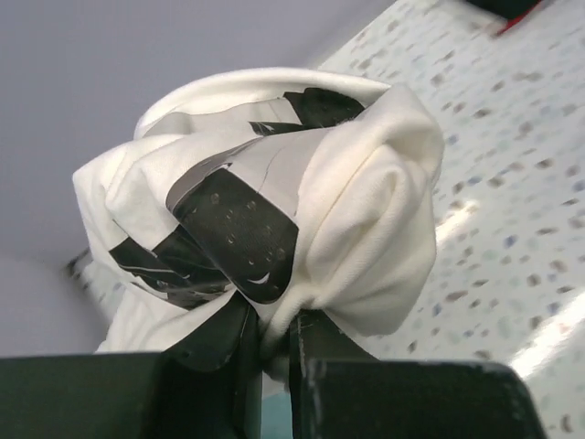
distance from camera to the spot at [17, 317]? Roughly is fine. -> 48 centimetres from the camera.
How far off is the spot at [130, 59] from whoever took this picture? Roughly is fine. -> The depth is 49 centimetres.
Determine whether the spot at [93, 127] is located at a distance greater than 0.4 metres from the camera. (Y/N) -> Y
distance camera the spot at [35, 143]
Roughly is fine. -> 48 centimetres or so.
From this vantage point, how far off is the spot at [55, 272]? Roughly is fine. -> It's roughly 64 centimetres from the lens.
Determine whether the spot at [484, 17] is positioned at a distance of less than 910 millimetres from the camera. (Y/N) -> Y
